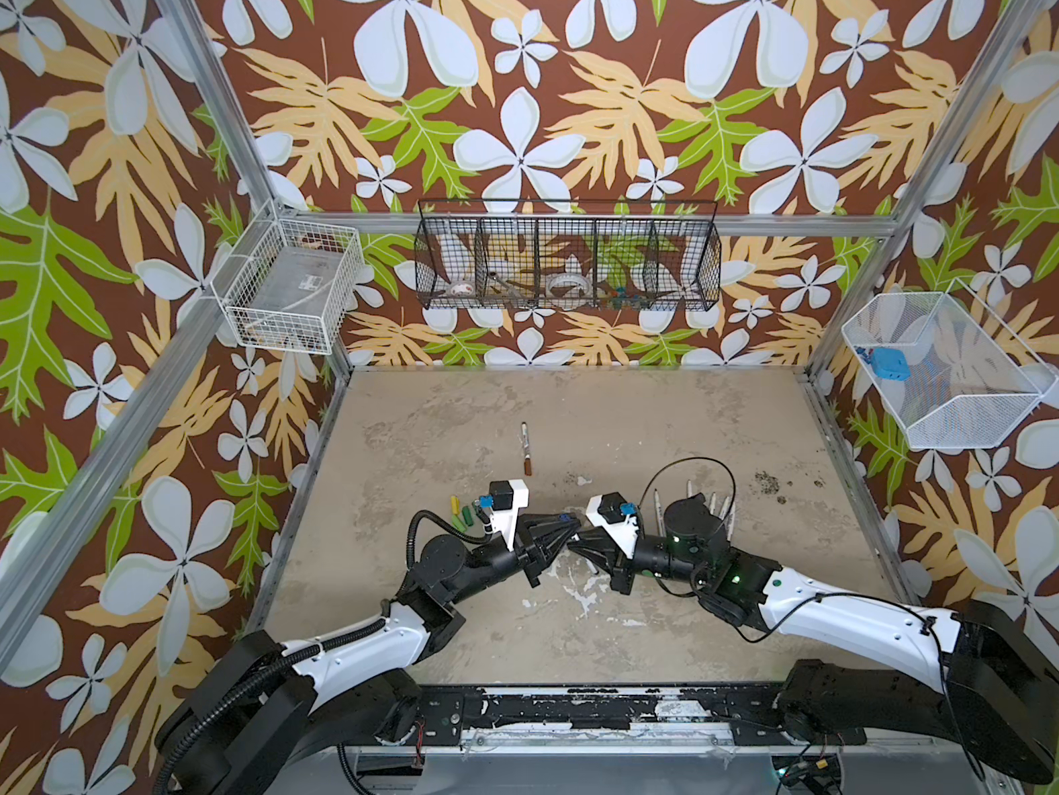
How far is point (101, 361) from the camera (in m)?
0.589
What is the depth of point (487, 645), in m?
0.828
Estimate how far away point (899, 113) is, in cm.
81.3
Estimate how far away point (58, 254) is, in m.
0.534
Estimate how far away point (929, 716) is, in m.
0.491
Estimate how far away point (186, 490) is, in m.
0.727
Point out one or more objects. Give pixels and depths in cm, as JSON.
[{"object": "black base rail", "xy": [684, 716], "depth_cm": 76.6}, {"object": "black wire basket", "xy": [538, 253], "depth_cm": 98.3}, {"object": "white wire basket", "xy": [291, 287], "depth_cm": 86.9}, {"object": "blue object in basket", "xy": [889, 363], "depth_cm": 87.3}, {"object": "white mesh basket", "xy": [971, 384], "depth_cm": 78.7}]
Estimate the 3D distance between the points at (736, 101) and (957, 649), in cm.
80.5
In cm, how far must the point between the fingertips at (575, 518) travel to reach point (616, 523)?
9.4
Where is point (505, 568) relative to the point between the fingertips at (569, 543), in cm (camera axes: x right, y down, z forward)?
-9.0, 1.6, -7.0
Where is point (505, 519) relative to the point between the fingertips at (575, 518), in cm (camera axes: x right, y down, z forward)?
-9.5, -1.1, -6.3
